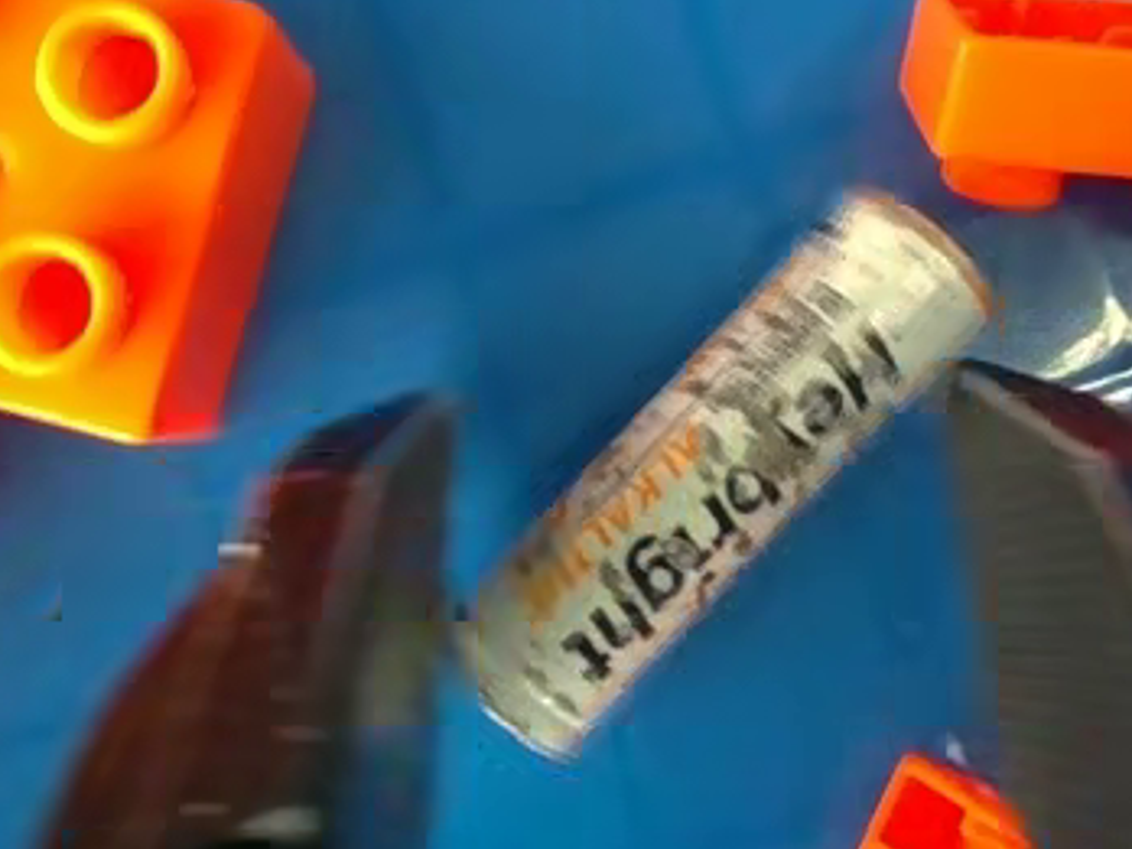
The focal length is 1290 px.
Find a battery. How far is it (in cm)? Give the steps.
Position in the image: (876, 304)
Endpoints: (489, 706), (942, 235)
Size in pixels = √((942 - 489)² + (706 - 235)²) = 653 px
Real size ≈ 4.7 cm
Depth = focal length · real size / size in pixels = 1290 · 4.7 / 653 = 9.3 cm
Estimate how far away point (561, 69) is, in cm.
10.2
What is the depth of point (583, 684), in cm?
9.3
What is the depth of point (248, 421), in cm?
10.1
